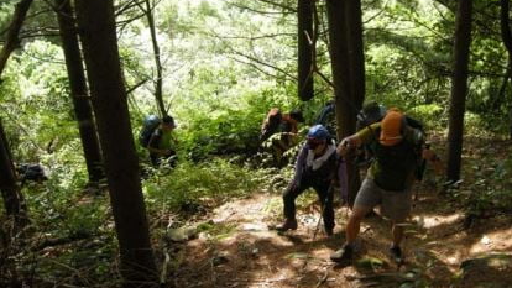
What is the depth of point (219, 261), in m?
6.947
